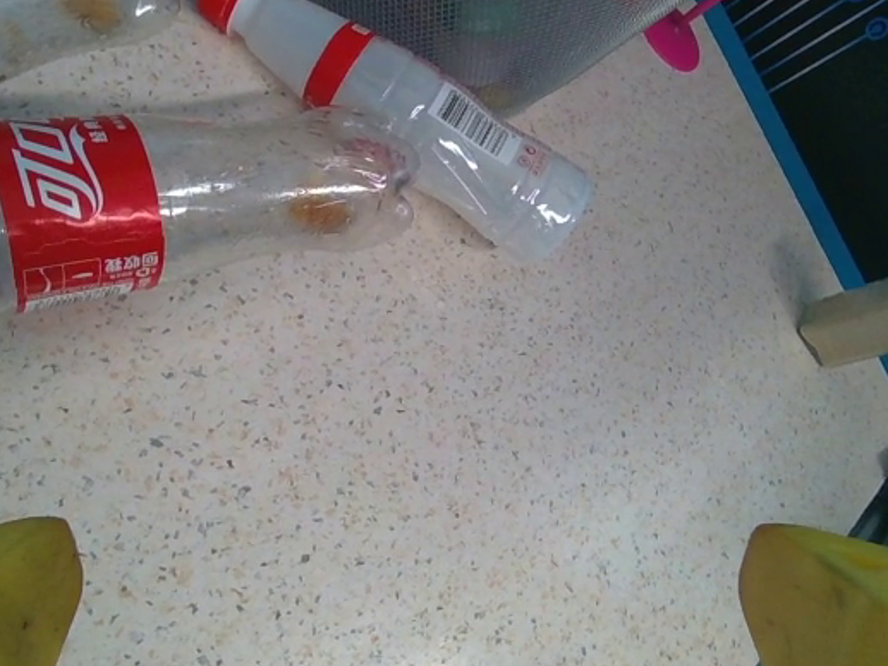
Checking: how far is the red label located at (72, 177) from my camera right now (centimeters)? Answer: 20.0 cm
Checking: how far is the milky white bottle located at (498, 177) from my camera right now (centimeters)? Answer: 30.8 cm
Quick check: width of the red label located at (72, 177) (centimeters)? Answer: 4.4 cm
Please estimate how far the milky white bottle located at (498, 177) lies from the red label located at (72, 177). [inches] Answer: 7.1 in
